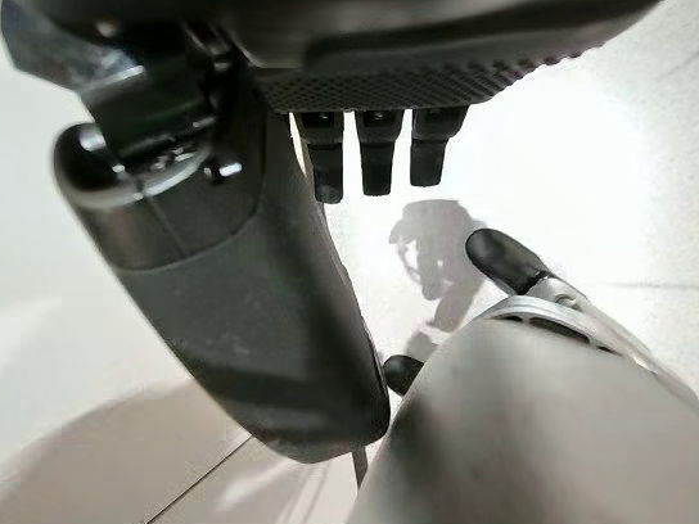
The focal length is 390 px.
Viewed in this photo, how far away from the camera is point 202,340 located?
6.2cm

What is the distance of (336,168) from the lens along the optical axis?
0.156m

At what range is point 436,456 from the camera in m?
0.124

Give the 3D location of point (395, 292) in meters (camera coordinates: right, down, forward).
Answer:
(0.087, 0.058, 0.738)

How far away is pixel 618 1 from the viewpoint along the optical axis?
0.163 feet

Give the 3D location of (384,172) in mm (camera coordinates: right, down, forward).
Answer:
(15, -39, 169)

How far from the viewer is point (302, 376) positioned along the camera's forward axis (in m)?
0.070

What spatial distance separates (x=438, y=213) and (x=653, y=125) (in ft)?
1.063

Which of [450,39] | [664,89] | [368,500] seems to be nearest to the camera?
[450,39]

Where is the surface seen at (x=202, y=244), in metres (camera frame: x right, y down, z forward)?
(-0.020, -0.002, 0.053)

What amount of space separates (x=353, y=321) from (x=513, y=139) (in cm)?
63.8

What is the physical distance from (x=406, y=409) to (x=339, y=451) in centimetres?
6.8

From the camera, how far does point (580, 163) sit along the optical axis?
0.596m

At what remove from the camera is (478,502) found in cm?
10.8

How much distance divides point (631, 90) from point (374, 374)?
0.684 m

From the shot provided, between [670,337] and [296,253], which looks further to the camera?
[670,337]

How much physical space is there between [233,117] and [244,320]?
0.098 ft

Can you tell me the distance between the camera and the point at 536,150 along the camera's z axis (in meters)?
0.611

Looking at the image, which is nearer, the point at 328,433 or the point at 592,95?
the point at 328,433

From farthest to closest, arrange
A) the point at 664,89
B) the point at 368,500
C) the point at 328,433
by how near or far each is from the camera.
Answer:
the point at 664,89 → the point at 368,500 → the point at 328,433

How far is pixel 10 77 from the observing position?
0.299m

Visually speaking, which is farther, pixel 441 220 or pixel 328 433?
pixel 441 220

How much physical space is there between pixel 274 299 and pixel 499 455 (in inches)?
3.84
